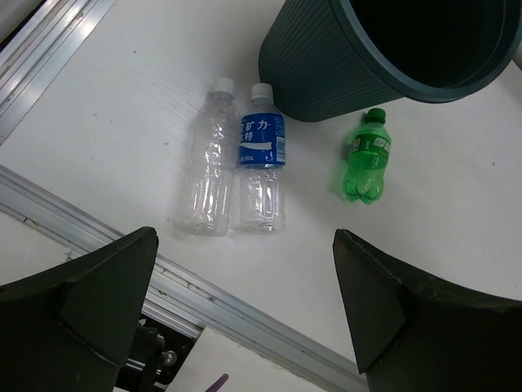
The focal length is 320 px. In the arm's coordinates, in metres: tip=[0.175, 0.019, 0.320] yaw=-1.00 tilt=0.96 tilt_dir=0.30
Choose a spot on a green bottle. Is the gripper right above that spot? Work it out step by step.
Green bottle: at (363, 183)
Where the gripper would land: (170, 215)
Offset right in the image ≈ 0.276 m
Offset up in the image ≈ 0.049 m
Image right, in the arm's axes = (cos(yaw), sin(yaw)) = (cos(-1.00), sin(-1.00)) = (0.540, -0.841)
Image up, in the arm's axes = (-sin(yaw), cos(yaw)) = (0.841, 0.540)
Move = offset right × image right + offset up × image up = 0.276 × (0.540, -0.841) + 0.049 × (0.841, 0.540) = (0.190, -0.206) m
New position = tip + move = (0.175, 0.019) + (0.190, -0.206) = (0.365, -0.187) m
Distance to move = √(0.190² + (-0.206)²) = 0.280 m
Lined up (within 0.02 m)? 0.280 ≥ 0.02, so no
